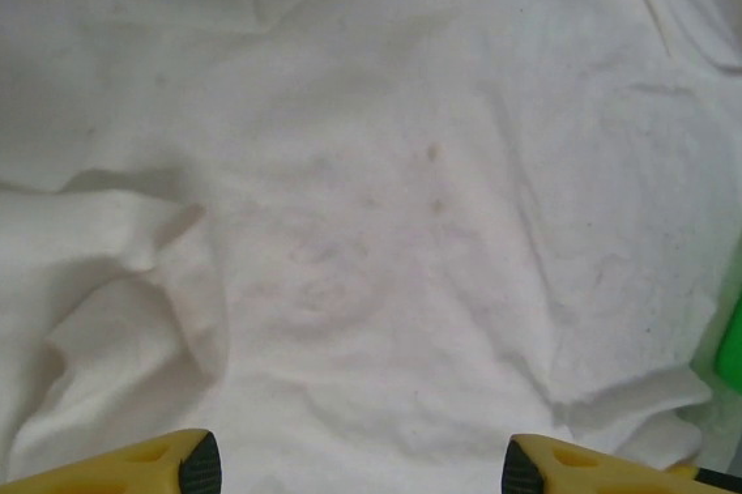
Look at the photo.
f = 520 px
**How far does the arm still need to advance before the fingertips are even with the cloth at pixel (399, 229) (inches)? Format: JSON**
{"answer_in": 5.7}

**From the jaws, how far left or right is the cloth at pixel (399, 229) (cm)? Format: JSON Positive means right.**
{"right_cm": 1.7}

